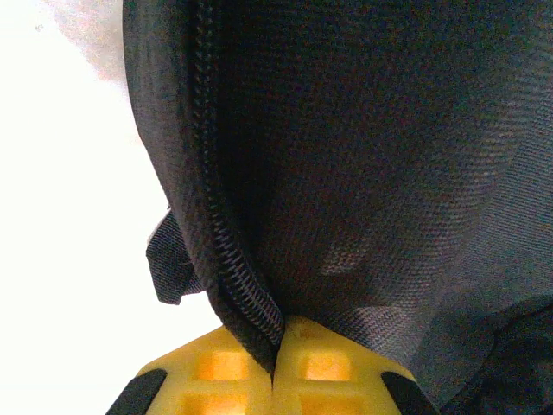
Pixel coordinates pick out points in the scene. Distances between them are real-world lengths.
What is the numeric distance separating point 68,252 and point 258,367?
0.402 feet

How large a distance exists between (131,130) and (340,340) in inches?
4.63

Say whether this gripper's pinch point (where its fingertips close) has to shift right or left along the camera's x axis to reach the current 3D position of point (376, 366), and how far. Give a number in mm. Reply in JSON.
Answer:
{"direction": "right", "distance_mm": 20}

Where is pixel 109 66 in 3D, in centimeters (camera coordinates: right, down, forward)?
(-6.3, -5.6, 13.2)

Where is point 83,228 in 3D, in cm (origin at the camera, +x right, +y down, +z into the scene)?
(-8.3, 0.8, 15.0)

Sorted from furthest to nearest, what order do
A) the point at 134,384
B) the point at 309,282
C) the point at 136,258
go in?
the point at 136,258 → the point at 309,282 → the point at 134,384

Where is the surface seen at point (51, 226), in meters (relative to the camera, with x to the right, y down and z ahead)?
(-0.094, 0.007, 0.145)

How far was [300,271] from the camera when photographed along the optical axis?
0.094m

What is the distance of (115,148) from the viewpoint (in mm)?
143

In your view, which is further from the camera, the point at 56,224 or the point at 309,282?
the point at 56,224

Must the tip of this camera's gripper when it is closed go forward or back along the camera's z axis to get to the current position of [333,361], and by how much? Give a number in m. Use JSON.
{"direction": "back", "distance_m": 0.022}

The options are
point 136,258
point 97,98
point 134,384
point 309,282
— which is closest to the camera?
point 134,384

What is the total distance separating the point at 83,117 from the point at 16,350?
116mm

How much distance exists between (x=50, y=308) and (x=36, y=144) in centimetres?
7.7

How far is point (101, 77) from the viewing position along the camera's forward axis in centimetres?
13.2

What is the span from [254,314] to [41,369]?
0.153m

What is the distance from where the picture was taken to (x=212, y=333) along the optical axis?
0.259 feet

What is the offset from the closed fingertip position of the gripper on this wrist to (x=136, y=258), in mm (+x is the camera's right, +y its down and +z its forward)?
(-65, -11, 69)

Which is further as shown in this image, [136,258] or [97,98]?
[136,258]

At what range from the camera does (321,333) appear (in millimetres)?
80

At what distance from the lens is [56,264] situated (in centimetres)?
15.1

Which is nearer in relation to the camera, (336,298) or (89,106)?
(336,298)

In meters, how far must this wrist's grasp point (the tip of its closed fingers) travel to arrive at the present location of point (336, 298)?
0.020

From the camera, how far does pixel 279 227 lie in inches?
3.59

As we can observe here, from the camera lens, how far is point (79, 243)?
15.1cm

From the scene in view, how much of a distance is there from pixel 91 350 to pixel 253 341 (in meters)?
0.139

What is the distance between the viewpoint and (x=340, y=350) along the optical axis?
7.2 centimetres
